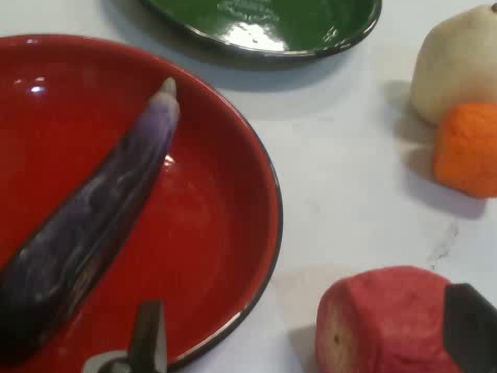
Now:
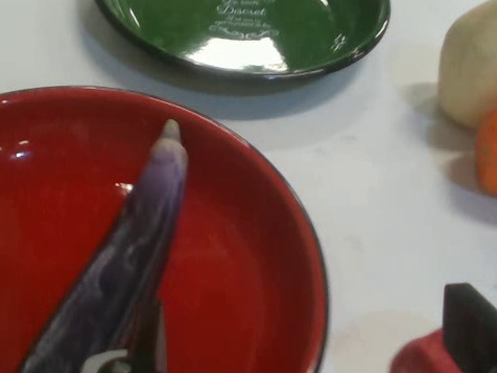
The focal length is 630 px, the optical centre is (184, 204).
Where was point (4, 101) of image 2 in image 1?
[29, 41]
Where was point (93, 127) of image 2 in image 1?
[101, 75]
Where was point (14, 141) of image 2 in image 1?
[32, 77]
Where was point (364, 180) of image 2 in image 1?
[332, 156]
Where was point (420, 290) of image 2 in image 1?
[363, 253]
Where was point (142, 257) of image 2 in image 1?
[128, 186]
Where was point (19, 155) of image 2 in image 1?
[35, 89]
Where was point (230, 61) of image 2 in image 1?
[231, 36]
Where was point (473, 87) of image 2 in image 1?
[439, 87]
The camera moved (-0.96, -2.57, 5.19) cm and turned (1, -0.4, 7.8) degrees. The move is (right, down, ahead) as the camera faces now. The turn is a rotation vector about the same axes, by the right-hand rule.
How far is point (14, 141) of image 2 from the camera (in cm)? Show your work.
Match in image 1: (32, 77)
Lens distortion: small
Corrected for the turn = (32, 77) rotated by (-1, 0.4, -7.8) degrees = (22, 110)
Disparity in y = 110 - 141 = -31 px
Pixels from centre = 110 - 204 = -94 px
Depth = (focal length * move down - pixels from centre * move ahead) / disparity = (630 * (-2.57) - (-94) * 5.19) / (-31) = (-1619.1 - (-487.86)) / (-31) = -1131.24 / (-31) = 36.5 cm
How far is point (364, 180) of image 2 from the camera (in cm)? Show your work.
Match in image 1: (332, 156)
Lens distortion: small
Corrected for the turn = (332, 156) rotated by (-1, 0.4, -7.8) degrees = (329, 147)
Disparity in x = 329 - 364 = -35 px
Pixels from centre = 329 - 184 = 145 px
Depth = (focal length * move right - pixels from centre * move ahead) / disparity = (630 * (-0.96) - 145 * 5.19) / (-35) = (-604.8 - 752.55) / (-35) = -1357.35 / (-35) = 38.8 cm
